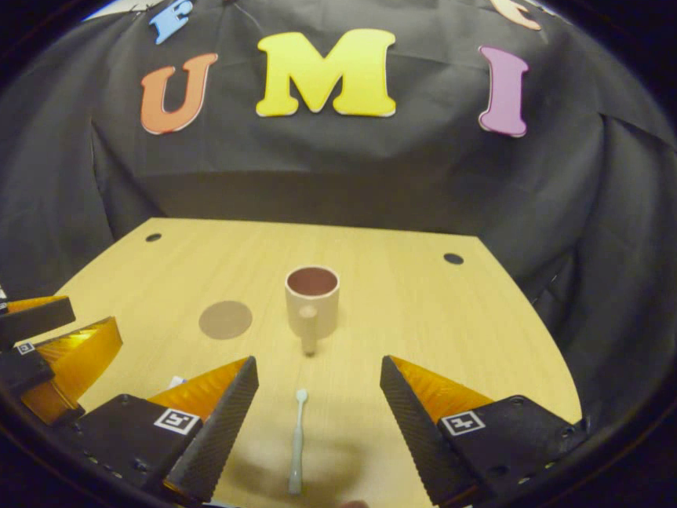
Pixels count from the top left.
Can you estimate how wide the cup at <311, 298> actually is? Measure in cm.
7 cm

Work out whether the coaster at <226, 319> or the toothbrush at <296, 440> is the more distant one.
the coaster

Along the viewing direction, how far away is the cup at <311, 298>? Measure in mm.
312 mm

